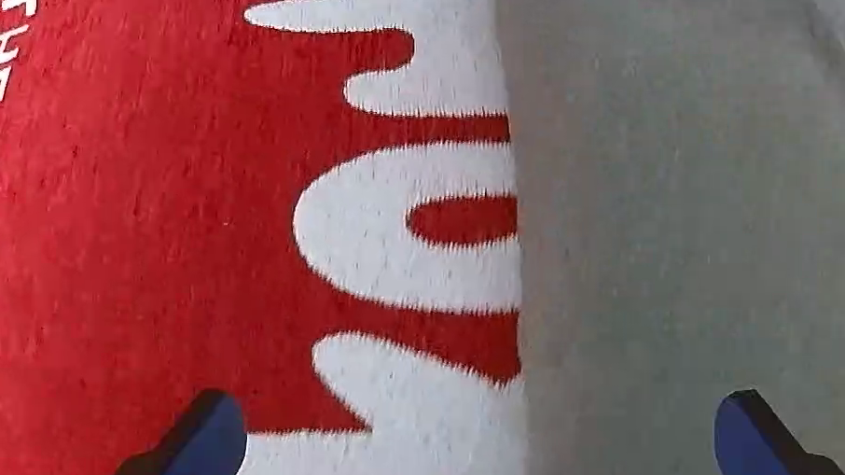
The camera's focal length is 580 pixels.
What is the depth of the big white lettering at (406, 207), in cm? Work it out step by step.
Real size: about 5.9 cm
Edges: (406, 146), (406, 307)
Apparent size = 307 - 146 = 161 px
Depth = focal length * real size / apparent size = 580 * 5.9 / 161 = 21.3 cm
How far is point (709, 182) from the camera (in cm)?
17.0
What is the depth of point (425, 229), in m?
0.20
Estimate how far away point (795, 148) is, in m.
0.17
